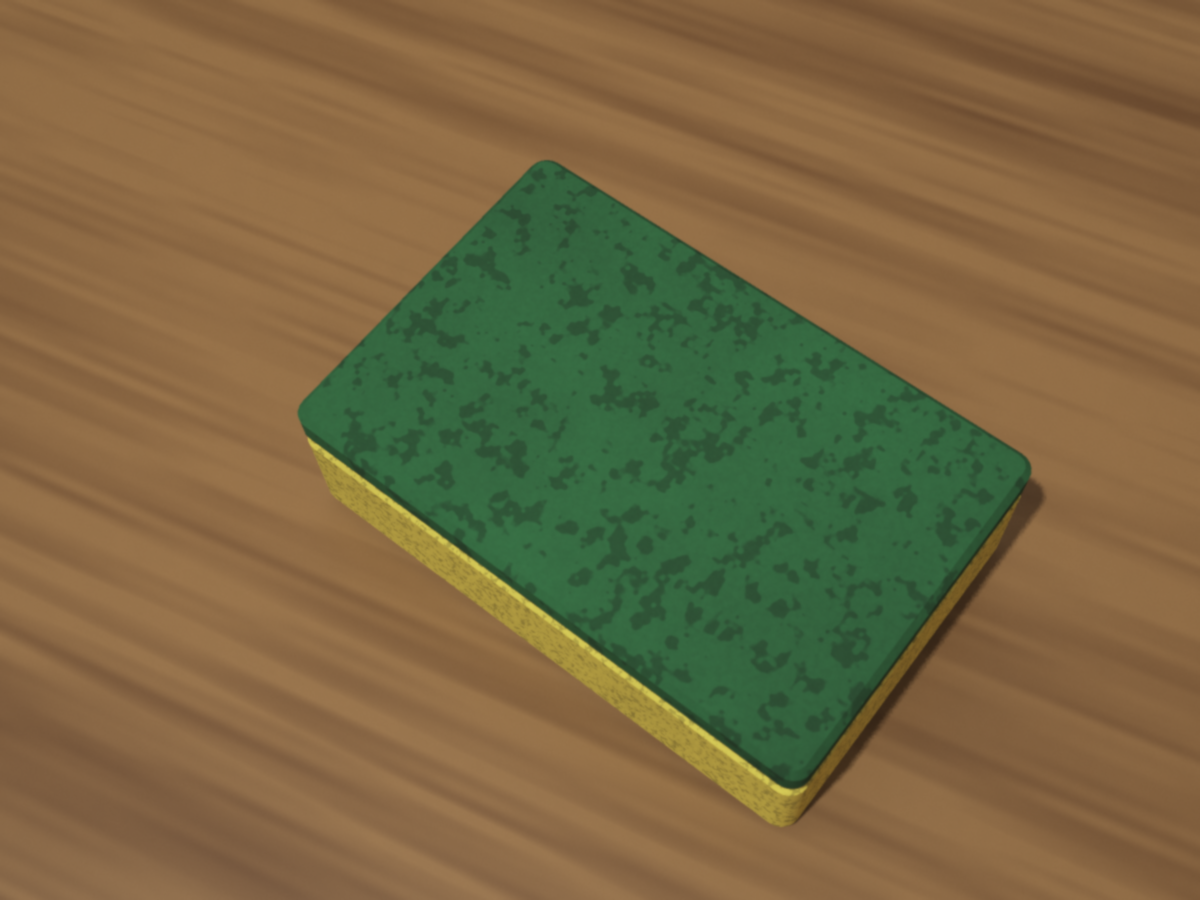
So how far away from us is point x=1017, y=110 in this picture? Tell me briefly.
Answer:
27.1 centimetres, roughly.
So how far away from us is point x=606, y=299 in this picture? Tell me briefly.
Answer:
22.6 centimetres, roughly.
So how far away from us is point x=1031, y=447 in this picture? Tell me briefly.
Answer:
24.2 centimetres, roughly.
